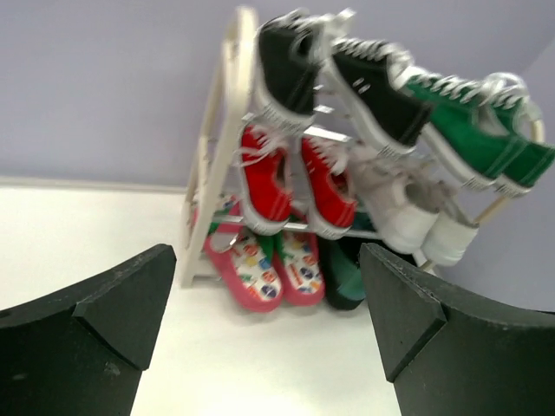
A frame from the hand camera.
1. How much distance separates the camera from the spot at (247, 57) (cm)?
32.4
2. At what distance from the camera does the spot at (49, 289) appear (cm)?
50.3
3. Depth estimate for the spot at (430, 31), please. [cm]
59.2
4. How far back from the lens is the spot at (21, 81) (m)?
0.489
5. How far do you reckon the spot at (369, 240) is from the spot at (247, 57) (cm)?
40.6
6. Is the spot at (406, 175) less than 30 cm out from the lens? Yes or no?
no
